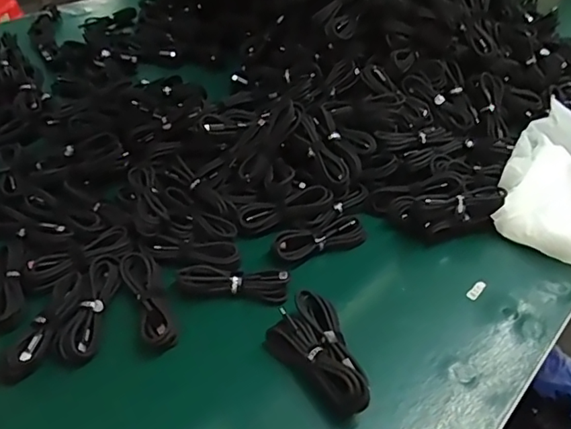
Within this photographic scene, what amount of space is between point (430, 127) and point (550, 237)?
0.672 ft

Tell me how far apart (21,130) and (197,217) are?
27.7cm

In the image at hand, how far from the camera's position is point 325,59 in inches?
30.10

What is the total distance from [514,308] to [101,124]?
20.78 inches

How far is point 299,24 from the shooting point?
2.614ft

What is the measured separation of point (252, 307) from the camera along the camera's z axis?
521 mm

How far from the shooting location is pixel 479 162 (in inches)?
27.52

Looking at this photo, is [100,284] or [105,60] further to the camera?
[105,60]

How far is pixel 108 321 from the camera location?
512mm

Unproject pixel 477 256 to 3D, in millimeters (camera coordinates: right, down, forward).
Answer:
(219, 48, 603)

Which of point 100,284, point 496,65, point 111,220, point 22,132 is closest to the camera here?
point 100,284

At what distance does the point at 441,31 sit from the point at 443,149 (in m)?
0.186

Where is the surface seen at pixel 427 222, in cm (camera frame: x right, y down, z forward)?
(16.2, 0.9, 60.3)

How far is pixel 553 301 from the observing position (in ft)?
1.794

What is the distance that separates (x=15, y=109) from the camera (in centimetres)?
71.1

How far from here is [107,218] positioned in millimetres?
578

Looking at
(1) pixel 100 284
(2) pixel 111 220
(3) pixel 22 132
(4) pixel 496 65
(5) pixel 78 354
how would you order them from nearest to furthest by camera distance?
(5) pixel 78 354 → (1) pixel 100 284 → (2) pixel 111 220 → (3) pixel 22 132 → (4) pixel 496 65

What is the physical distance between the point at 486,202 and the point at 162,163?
15.03 inches

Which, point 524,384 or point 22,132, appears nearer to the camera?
point 524,384

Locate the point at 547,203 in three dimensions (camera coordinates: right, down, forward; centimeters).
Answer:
(30.0, -1.3, 60.5)

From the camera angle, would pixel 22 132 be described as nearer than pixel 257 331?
No

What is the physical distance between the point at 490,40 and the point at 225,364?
581 mm

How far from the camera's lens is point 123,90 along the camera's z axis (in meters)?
0.676
